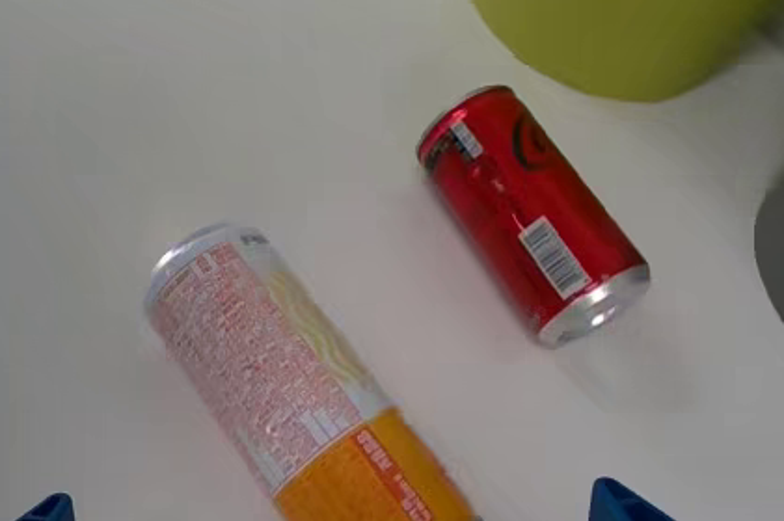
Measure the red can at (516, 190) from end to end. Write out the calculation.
True size ≈ 11.1 cm
Edges: (458, 105), (607, 321)
Apparent size = √((607 - 458)² + (321 - 105)²) = 262 px
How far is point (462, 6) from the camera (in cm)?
41.6
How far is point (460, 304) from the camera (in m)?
0.32
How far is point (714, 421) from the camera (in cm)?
31.1
